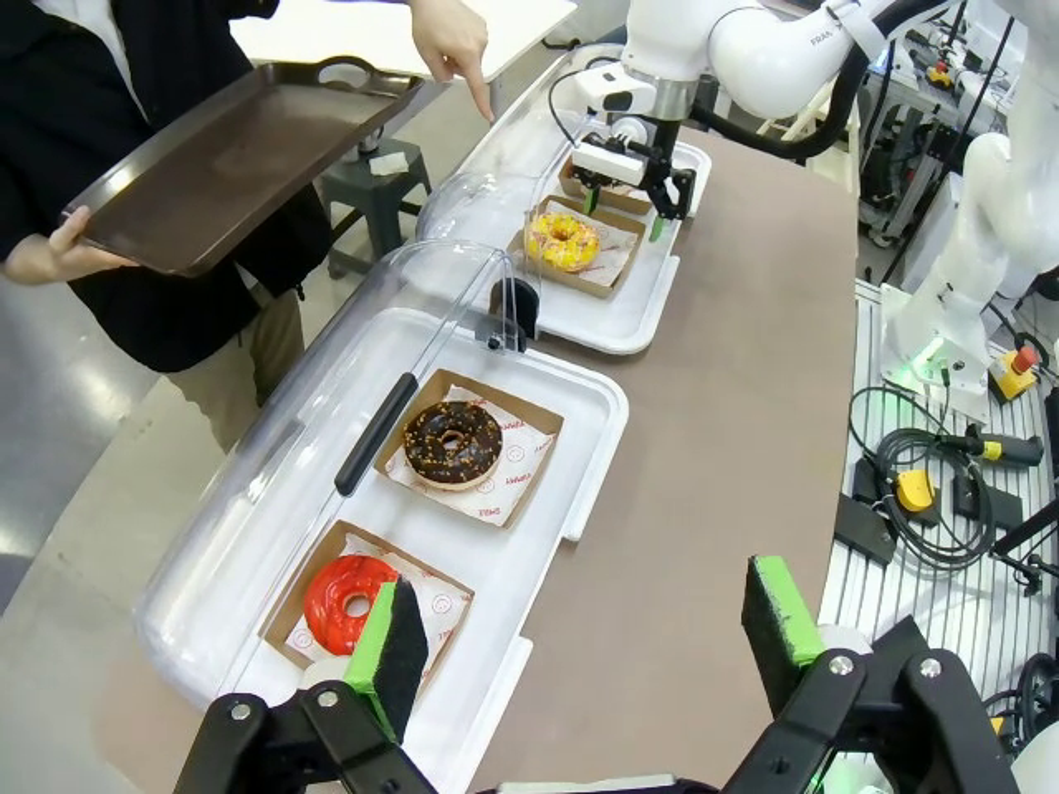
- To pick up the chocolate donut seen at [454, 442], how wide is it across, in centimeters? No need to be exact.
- About 9 centimeters across.
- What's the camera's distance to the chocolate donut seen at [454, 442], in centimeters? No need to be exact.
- Depth: 56 centimeters.
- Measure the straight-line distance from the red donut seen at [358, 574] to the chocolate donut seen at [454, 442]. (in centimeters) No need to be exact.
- Straight line: 15 centimeters.
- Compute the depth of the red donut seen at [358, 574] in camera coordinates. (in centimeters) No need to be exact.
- Maybe 49 centimeters.
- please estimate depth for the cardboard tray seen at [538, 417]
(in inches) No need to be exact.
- 23 inches, roughly.
